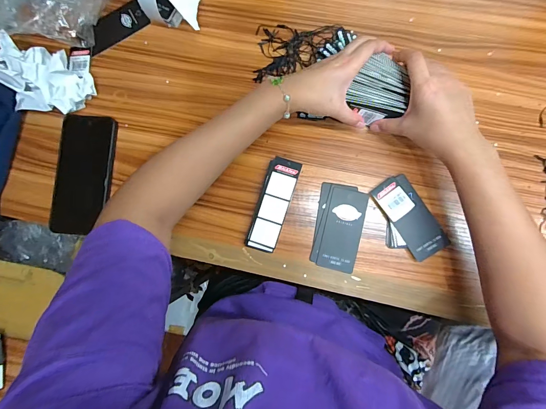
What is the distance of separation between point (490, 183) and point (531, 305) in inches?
4.70

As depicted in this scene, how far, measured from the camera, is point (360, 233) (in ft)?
1.322

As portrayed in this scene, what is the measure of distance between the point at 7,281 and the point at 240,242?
13.29 inches

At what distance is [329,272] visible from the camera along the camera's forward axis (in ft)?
1.327

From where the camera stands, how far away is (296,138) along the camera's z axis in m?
0.426

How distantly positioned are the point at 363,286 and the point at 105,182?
390 mm

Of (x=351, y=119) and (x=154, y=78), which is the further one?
(x=154, y=78)

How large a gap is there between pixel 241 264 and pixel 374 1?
16.84 inches

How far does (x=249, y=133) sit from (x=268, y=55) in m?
0.167

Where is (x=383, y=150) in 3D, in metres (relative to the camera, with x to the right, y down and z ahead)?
(0.153, -0.075, 0.418)

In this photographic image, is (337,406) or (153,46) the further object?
(153,46)

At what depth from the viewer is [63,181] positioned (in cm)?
43.4

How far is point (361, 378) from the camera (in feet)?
0.918

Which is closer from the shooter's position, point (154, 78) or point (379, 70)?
point (379, 70)

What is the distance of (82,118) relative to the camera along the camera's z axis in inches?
17.13

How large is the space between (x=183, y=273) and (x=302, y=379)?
20.00 inches

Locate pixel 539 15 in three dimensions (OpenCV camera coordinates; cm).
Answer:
(37.3, -26.4, 42.1)

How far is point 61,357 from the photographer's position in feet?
0.627

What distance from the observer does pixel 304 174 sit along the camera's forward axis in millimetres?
421

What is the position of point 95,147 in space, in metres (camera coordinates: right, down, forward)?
(-0.256, -0.082, 0.433)

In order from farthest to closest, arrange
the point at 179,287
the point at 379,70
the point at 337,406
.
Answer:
the point at 179,287, the point at 379,70, the point at 337,406

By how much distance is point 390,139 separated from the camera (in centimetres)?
42.1

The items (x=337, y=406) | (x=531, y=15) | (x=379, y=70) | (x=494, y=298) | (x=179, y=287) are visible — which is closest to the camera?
(x=337, y=406)
